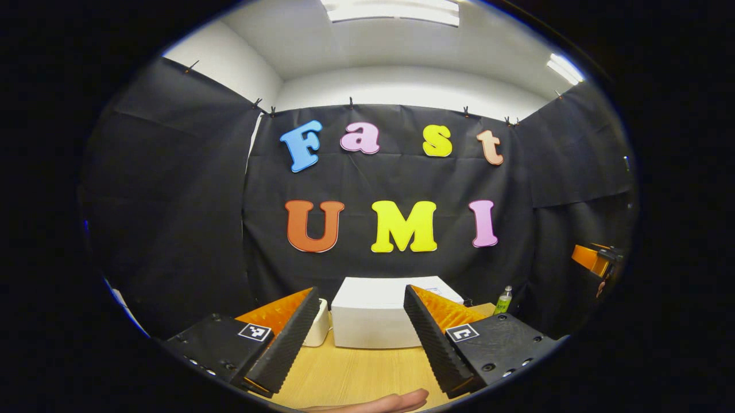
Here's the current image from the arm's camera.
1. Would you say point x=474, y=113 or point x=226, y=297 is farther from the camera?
point x=474, y=113
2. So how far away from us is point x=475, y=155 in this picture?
0.882 m
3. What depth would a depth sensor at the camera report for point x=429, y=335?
0.078 m
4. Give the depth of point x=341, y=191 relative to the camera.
0.903 m
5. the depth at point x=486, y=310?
0.616 m
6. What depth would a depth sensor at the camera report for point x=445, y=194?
0.879 m
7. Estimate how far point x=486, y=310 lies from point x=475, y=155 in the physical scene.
0.953 m
